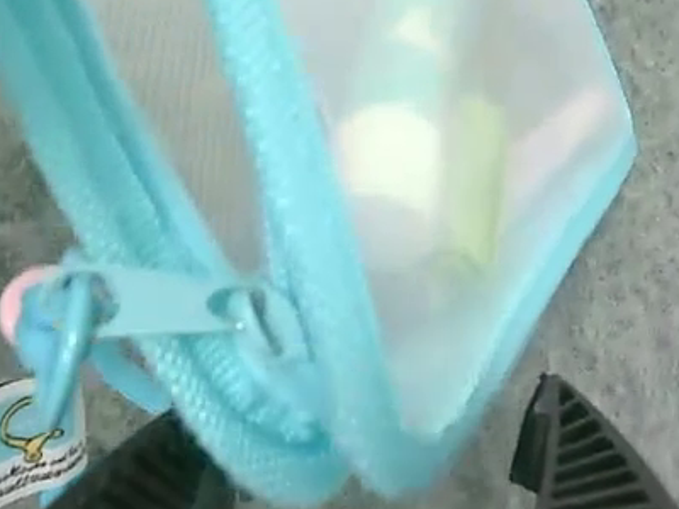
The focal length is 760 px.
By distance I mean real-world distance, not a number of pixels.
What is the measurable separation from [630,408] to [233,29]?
0.663ft

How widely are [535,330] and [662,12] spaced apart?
13.3 centimetres

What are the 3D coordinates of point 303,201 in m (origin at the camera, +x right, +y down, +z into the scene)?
(-0.005, -0.007, 0.102)

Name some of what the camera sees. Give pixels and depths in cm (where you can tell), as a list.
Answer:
- pouch [338,67]
- small tag [16,448]: 18.9 cm
- pink charm [12,309]

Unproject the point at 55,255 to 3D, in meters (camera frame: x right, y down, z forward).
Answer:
(-0.074, 0.000, 0.200)

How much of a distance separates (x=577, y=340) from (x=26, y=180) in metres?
0.171

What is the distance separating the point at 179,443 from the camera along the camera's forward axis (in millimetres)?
111

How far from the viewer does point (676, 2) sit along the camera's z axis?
285 millimetres

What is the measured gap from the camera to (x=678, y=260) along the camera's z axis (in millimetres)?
264

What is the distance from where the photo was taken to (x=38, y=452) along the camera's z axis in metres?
0.190

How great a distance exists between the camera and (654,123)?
270 mm

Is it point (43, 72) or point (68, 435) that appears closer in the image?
point (43, 72)

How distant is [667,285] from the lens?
0.260 metres

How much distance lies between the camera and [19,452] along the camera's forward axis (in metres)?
0.189

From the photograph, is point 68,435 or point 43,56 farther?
point 68,435

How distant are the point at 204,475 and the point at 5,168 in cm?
12.6

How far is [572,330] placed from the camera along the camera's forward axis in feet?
0.802
